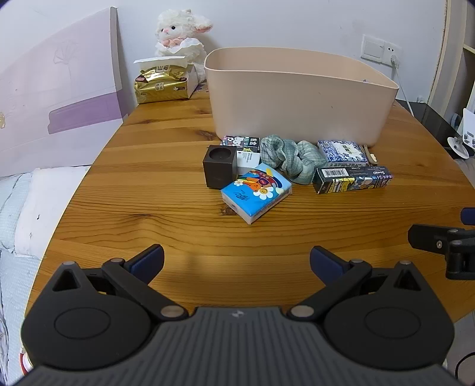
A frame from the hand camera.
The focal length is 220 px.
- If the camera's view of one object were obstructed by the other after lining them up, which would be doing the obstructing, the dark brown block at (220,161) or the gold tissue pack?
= the dark brown block
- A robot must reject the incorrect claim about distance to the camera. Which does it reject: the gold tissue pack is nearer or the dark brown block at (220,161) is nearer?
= the gold tissue pack is nearer
